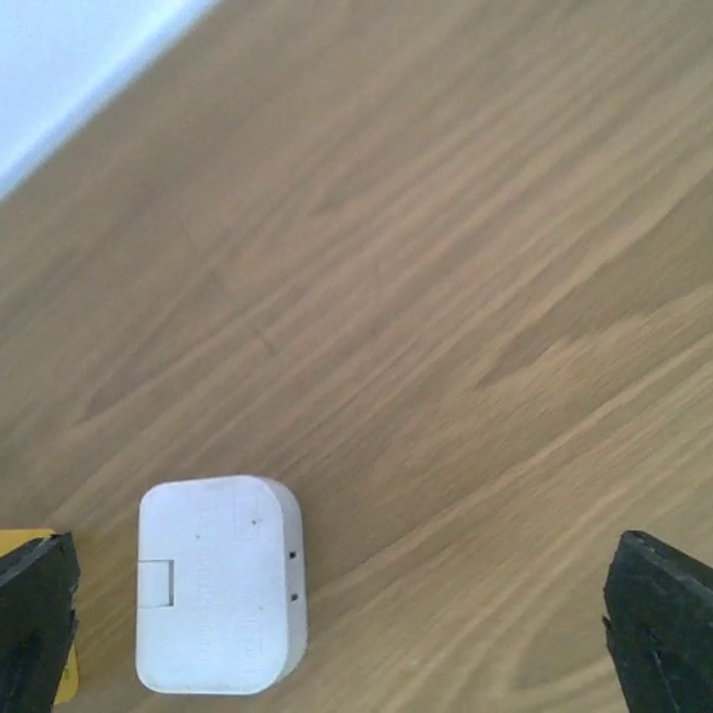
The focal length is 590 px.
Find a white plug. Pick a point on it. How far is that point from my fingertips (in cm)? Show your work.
Where the fingertips would meet: pixel (338, 571), depth: about 9.5 cm
White plug: pixel (222, 565), depth: about 18.3 cm
Ahead = object depth - fingertip depth = 18.3 - 9.5 = 8.8 cm
Right of the fingertips: about -3.6 cm
Down from the fingertips: about 2.9 cm
Distance = sqrt(ahead^2 + right^2 + down^2) = sqrt(8.8^2 + (-3.6)^2 + 2.9^2) = 9.9 cm
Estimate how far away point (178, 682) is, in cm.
17.7
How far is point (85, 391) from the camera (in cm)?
23.8
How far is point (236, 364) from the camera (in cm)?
21.8
